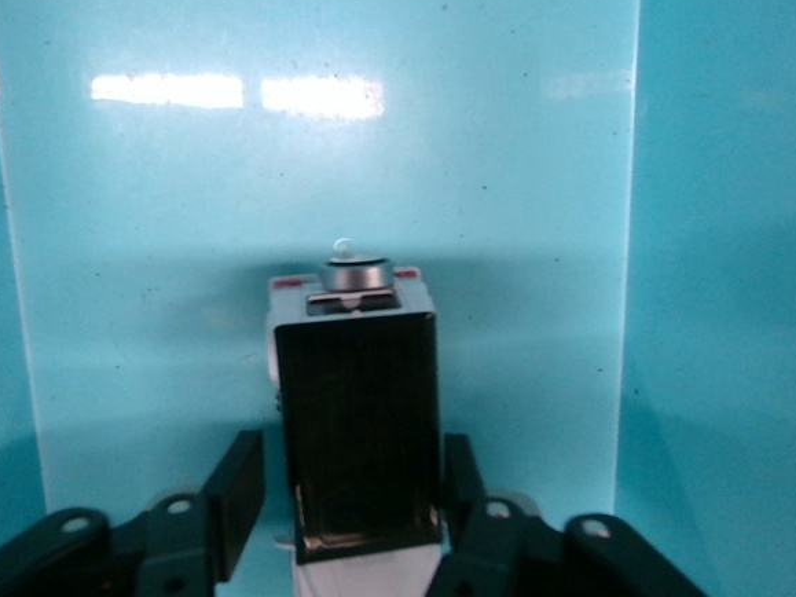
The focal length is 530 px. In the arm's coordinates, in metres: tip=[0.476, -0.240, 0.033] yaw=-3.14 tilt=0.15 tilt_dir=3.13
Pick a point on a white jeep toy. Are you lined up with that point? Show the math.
White jeep toy: pixel (356, 418)
Where the gripper would land: (356, 462)
Error right in the image: about -0.001 m
Error up in the image: about 0.021 m
Image right, in the arm's axes = (cos(yaw), sin(yaw)) = (cos(-3.14), sin(-3.14)) = (-1.000, -0.002)
Image up, in the arm's axes = (-sin(yaw), cos(yaw)) = (0.002, -1.000)
Move = error right * image right + error up * image up = -0.001 * (-1.000, -0.002) + 0.021 * (0.002, -1.000) = (0.001, -0.021) m
New position = tip + move = (0.476, -0.240) + (0.001, -0.021) = (0.477, -0.261) m
Distance to move = sqrt(0.001^2 + (-0.021)^2) = 0.021 m
Lined up (within 0.02 m)? 0.021 >= 0.02, so no
